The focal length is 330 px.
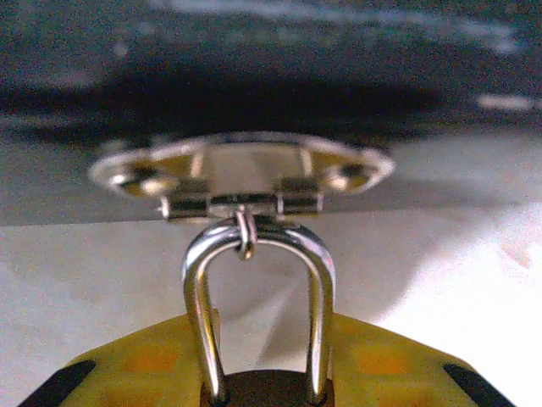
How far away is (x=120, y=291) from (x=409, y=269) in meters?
0.091

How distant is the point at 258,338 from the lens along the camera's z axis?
0.100m

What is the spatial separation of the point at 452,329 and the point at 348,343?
0.196 feet

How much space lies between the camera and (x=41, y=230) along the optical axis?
0.310 ft

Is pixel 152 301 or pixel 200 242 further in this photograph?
pixel 152 301

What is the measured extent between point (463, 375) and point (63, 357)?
0.099 meters

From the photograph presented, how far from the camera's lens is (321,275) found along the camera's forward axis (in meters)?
0.069

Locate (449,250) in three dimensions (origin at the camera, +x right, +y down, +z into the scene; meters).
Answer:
(0.063, 0.015, 0.113)

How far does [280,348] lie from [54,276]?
6.9 centimetres

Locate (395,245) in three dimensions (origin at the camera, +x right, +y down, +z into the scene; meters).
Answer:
(0.043, 0.013, 0.110)

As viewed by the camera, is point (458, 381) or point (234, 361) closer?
point (458, 381)

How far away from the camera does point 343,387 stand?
0.059 metres

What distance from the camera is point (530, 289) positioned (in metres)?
0.116

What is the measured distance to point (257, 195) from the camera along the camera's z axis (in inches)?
2.50

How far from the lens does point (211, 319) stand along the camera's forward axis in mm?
68

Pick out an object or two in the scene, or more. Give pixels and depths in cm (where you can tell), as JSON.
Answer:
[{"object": "padlock", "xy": [318, 323], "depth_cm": 7.1}, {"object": "box latch", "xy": [241, 164]}]

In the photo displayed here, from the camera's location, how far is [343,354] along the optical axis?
0.068 metres

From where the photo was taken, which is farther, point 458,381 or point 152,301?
point 152,301
